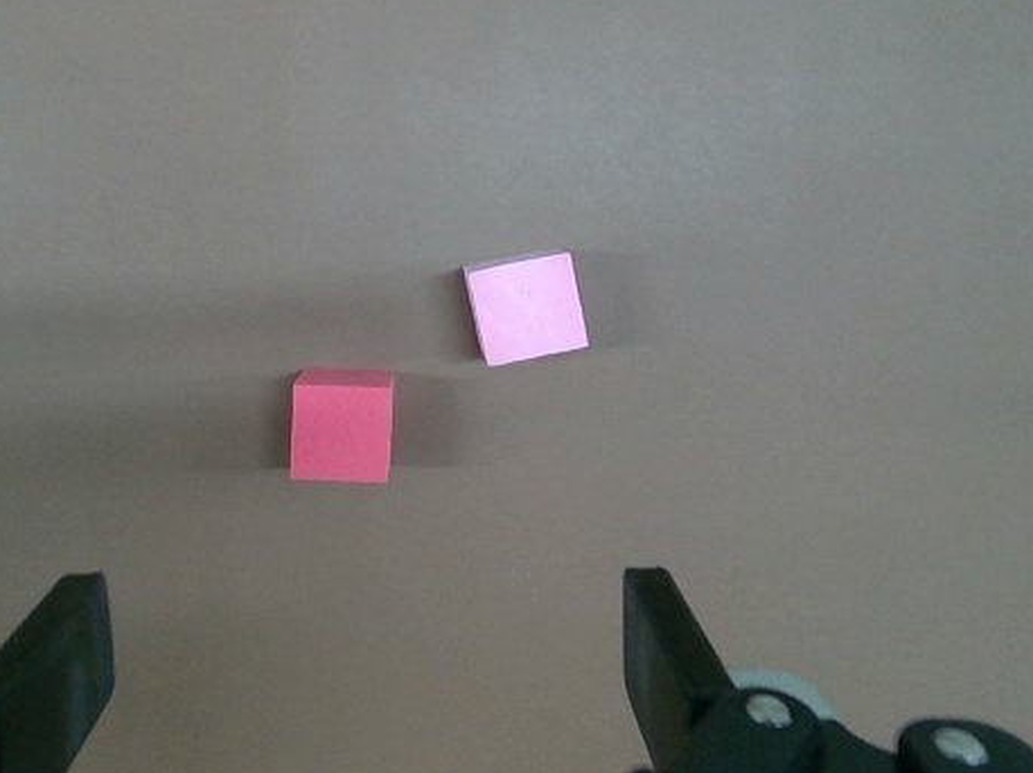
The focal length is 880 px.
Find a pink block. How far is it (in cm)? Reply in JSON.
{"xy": [339, 406], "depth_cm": 53.0}
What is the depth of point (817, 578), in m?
0.60
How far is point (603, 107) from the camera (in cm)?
57.5
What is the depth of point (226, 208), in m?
0.58
